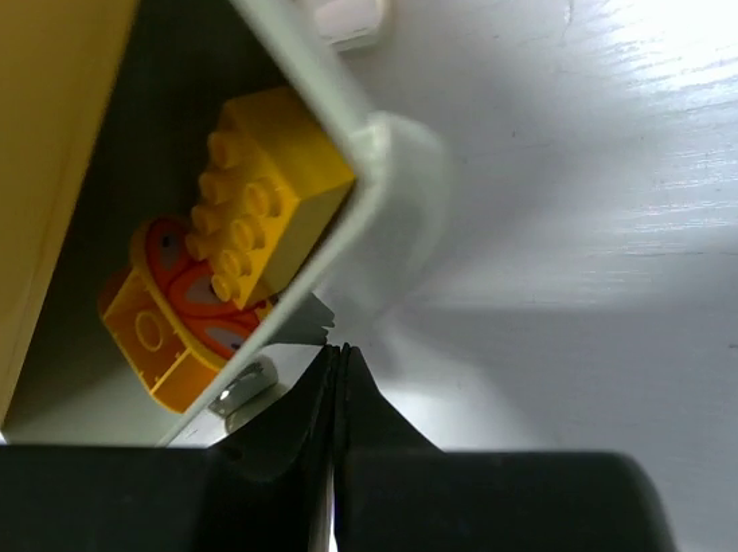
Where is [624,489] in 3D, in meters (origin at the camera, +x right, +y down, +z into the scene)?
(0.016, 0.013, 0.032)

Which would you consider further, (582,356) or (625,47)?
(582,356)

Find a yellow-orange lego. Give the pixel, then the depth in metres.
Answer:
[156, 335], 0.163 metres

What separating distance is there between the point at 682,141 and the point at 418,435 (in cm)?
9.0

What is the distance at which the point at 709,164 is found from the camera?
117 mm

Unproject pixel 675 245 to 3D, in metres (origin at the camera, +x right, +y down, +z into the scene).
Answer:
(0.073, -0.007, 0.126)

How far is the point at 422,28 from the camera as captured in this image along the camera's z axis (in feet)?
0.485

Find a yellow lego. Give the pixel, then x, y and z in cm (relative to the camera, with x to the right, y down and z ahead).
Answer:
(272, 192), at (-2.1, -1.8, 11.3)

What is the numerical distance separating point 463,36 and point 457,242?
5.7cm

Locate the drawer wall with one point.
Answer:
(312, 92)

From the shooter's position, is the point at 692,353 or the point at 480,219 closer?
the point at 692,353

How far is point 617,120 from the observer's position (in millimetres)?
125

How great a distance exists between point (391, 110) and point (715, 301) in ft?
0.331

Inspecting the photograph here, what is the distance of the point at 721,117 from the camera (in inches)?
4.46

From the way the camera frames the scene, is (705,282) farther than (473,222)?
No

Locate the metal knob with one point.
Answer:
[245,388]

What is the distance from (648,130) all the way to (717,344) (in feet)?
0.177

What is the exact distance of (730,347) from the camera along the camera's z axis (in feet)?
0.409

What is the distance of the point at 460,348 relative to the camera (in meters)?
0.173

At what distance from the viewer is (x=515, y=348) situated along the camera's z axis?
160mm

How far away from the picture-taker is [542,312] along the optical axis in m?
0.152
